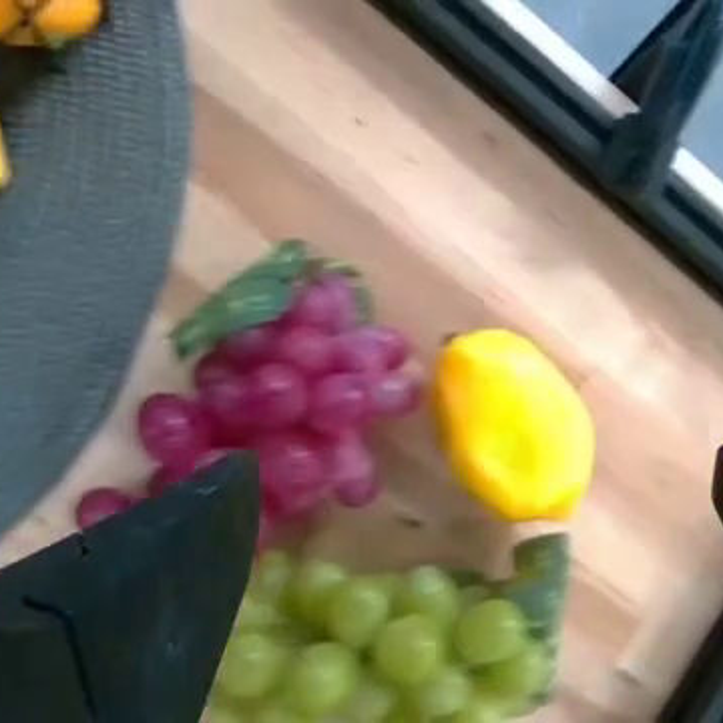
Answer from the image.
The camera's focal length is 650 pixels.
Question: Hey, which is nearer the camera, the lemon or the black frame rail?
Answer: The lemon.

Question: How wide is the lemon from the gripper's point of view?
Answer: 5.4 cm.

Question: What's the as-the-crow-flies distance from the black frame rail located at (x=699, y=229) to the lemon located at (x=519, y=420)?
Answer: 11.6 cm.

